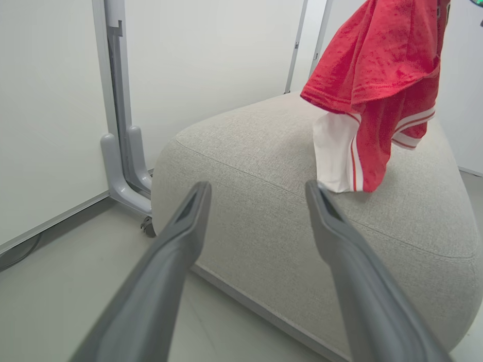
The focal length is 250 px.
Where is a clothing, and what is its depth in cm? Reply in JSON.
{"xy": [372, 83], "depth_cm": 25.8}
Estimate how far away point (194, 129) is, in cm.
48.8
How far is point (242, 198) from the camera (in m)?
0.384
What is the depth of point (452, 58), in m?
1.117
